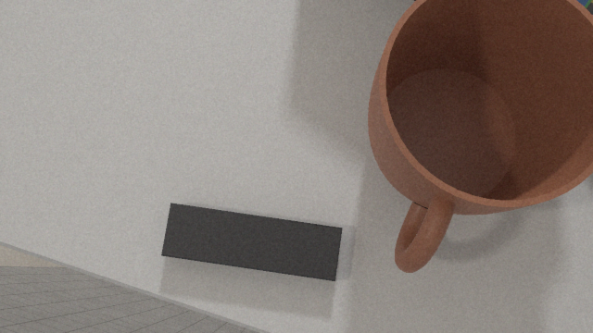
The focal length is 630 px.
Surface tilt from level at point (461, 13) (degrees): 88°
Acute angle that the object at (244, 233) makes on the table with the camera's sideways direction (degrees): 8°
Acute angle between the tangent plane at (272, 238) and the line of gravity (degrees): 90°
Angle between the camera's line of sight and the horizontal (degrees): 81°
